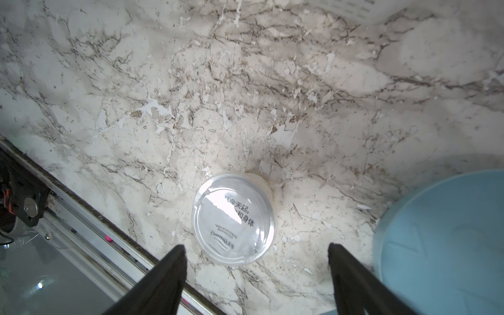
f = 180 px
Checking alignment with the white perforated basket near x=368, y=12: does the arm go left or right? Answer in a sentence. Relative to the gripper, the white perforated basket near x=368, y=12 is on the right.
How much more forward travel do the fingers need to be level with the white perforated basket near x=368, y=12? Answer in cm. Answer in a sentence. To be level with the white perforated basket near x=368, y=12, the gripper must still advance 12.7cm.
Work out whether, in its camera frame, the gripper shifts up or down to point straight at the white perforated basket near x=368, y=12. Answer in a sentence. Per the wrist feed, pointing the jaws at the white perforated basket near x=368, y=12 needs a move up.
